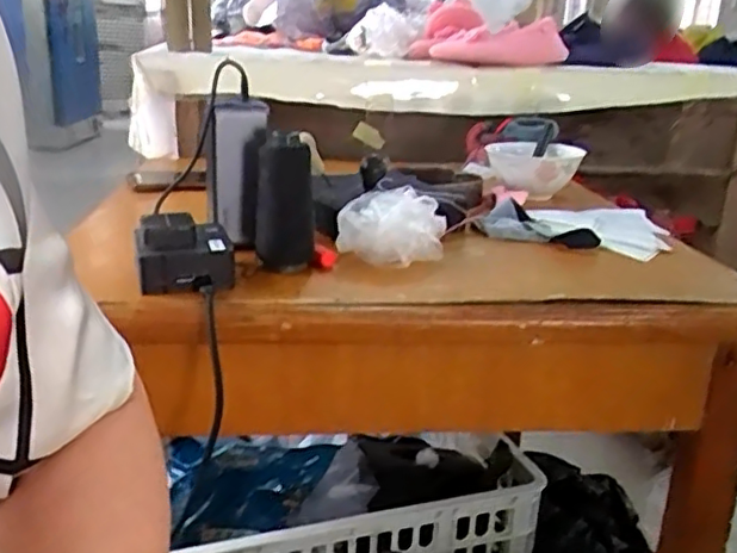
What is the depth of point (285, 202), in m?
0.581
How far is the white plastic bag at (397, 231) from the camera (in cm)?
65.1
